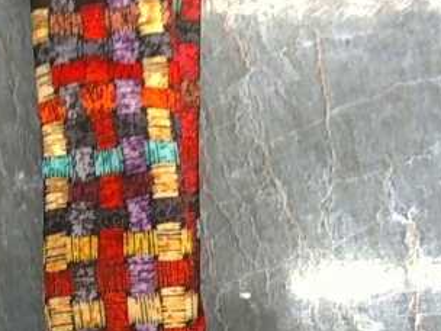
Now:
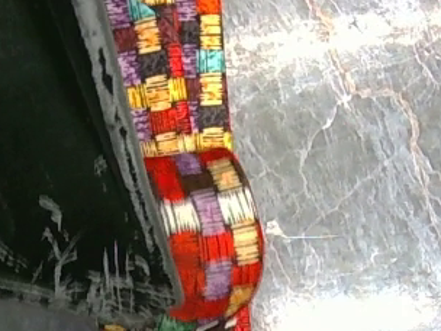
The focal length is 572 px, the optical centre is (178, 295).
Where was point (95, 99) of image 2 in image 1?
moved
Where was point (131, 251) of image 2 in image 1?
moved
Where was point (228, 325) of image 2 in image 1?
moved
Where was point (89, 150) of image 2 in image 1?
moved
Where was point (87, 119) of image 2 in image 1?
moved
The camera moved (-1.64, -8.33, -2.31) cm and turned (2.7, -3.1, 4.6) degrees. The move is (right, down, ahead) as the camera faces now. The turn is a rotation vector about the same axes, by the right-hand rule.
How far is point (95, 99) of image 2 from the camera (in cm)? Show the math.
In image 1: it moved, so can't triangulate
Depth ≈ 7.7 cm
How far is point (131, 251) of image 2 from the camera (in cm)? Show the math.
In image 1: it moved, so can't triangulate
Depth ≈ 9.8 cm
